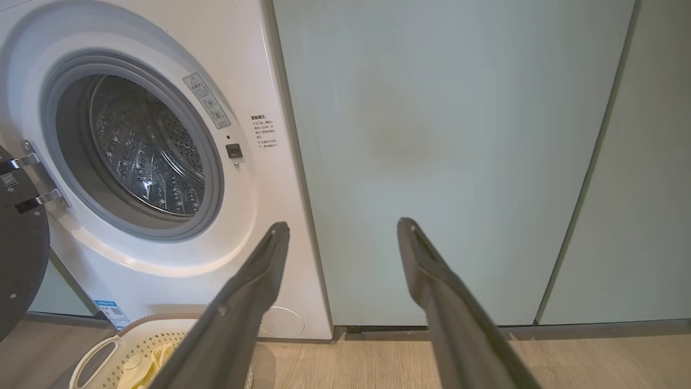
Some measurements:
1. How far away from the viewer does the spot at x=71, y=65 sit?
I'd say 36.8 cm.
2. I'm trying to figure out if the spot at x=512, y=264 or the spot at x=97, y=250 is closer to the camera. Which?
The closer one is the spot at x=512, y=264.
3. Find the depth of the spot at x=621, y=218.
Somewhere near 39.5 cm.
